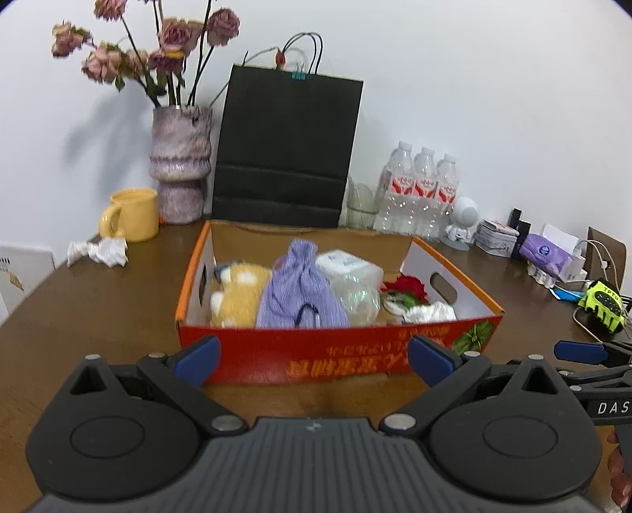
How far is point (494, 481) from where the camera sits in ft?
0.116

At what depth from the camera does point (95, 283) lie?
329mm

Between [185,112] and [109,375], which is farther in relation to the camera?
[185,112]

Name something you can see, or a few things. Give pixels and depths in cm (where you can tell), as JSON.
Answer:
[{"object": "purple drawstring pouch", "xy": [298, 292], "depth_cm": 29.6}, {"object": "yellow mug", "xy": [132, 214], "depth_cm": 43.7}, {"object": "clear plastic bag", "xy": [351, 292]}, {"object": "black paper bag", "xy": [286, 150], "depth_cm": 52.2}, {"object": "yellow plush toy", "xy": [240, 292], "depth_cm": 28.0}]

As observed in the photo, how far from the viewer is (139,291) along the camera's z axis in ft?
1.104

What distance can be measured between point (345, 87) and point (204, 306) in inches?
17.72

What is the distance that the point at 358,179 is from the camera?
67.8cm

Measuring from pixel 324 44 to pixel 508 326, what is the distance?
26.24 inches

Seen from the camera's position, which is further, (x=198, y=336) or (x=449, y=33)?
(x=449, y=33)

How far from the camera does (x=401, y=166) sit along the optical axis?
63.0cm

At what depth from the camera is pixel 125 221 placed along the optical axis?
435 millimetres

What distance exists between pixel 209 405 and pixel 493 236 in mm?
822

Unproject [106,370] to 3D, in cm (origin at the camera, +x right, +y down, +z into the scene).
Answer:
(-6.4, 3.2, 7.0)

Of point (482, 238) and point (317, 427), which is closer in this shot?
point (317, 427)

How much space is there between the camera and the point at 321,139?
518mm

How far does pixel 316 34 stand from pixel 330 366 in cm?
65.1

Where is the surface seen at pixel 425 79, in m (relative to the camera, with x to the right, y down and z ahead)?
(0.269, -0.447, 0.573)

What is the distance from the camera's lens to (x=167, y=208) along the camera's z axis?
0.542 meters
